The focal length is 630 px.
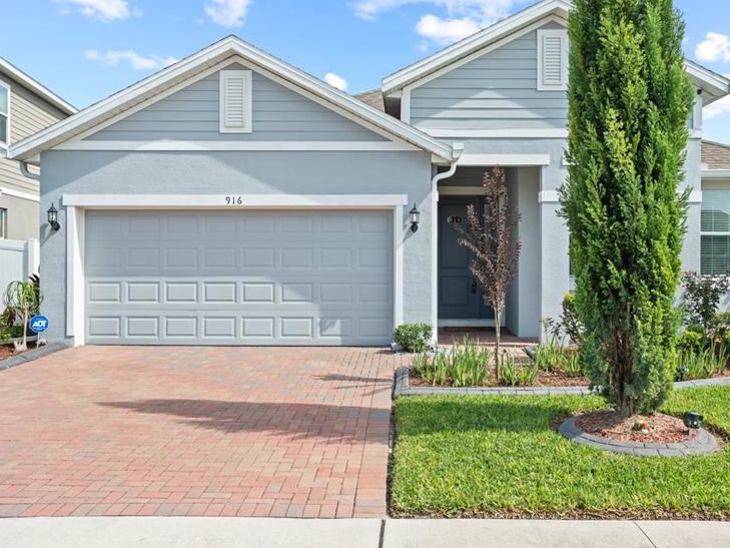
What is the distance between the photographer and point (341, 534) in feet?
13.0

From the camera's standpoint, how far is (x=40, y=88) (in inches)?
736

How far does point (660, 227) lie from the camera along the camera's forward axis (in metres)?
5.34

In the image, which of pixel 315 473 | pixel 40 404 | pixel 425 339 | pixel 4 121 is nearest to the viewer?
pixel 315 473

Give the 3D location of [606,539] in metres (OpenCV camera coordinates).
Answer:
(1.50, 1.65, 3.81)

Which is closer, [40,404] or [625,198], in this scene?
[625,198]

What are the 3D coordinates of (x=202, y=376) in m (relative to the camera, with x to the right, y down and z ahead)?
(-2.28, 1.45, 9.07)

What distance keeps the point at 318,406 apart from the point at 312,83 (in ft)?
19.3

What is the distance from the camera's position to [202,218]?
1148 centimetres

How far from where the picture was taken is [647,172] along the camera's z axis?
5.37 m

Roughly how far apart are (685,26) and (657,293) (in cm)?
242

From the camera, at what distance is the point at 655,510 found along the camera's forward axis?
163 inches

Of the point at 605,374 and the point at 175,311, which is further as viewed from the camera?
the point at 175,311

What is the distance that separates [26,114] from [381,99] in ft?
35.1

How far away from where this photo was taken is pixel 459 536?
12.8ft

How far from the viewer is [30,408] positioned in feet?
24.0

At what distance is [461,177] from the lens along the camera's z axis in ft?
44.2

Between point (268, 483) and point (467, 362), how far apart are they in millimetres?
3841

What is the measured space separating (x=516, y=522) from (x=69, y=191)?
1006 cm

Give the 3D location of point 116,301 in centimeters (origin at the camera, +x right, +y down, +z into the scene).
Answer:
(-444, 49, 1162)

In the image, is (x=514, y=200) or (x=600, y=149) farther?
(x=514, y=200)

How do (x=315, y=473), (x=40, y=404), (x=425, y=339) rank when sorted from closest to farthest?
(x=315, y=473), (x=40, y=404), (x=425, y=339)

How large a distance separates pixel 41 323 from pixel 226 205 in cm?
359
